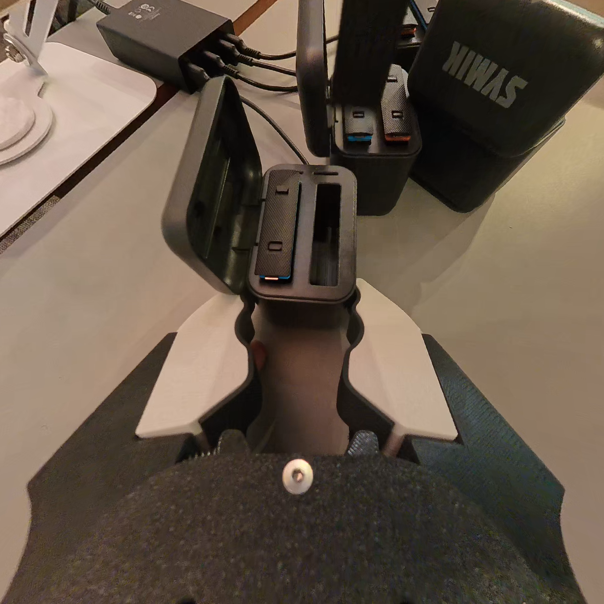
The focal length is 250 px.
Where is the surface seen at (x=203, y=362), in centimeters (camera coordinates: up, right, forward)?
(-1.9, -3.0, 7.8)

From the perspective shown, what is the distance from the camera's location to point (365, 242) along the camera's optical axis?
17.1 cm

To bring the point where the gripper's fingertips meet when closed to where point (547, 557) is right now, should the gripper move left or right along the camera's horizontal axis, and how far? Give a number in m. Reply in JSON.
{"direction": "right", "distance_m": 0.043}

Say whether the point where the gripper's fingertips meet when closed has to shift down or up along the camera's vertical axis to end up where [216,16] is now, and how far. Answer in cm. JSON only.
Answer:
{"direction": "up", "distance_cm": 24.0}

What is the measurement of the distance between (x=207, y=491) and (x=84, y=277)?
180mm

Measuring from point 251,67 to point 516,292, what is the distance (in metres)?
0.292

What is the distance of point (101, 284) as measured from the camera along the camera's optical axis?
0.164 metres

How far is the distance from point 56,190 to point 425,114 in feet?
0.871

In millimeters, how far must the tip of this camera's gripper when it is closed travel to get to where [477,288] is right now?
111

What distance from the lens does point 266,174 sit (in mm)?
125

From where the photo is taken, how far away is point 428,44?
0.123 metres

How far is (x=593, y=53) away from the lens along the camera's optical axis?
0.092 metres

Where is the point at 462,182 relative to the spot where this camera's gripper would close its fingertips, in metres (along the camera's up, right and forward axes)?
(0.064, 0.100, 0.012)

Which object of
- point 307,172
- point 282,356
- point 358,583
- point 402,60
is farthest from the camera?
point 402,60

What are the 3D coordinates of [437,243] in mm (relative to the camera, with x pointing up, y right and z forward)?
(39, 90, 169)

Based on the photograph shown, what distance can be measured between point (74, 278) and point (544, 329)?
292 mm

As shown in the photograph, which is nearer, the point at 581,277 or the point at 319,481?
the point at 319,481

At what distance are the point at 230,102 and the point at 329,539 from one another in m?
0.134

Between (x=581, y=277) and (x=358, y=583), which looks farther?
(x=581, y=277)

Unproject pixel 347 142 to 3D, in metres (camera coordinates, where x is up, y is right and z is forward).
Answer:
(0.085, 0.024, 0.134)

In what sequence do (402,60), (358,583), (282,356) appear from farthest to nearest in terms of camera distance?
(402,60) → (282,356) → (358,583)

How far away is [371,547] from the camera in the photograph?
4.1cm

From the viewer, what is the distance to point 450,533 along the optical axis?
0.043 m

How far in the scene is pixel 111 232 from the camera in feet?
0.583

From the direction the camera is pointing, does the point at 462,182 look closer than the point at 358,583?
No

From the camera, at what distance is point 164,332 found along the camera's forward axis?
5.98 inches

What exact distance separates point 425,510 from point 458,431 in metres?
0.024
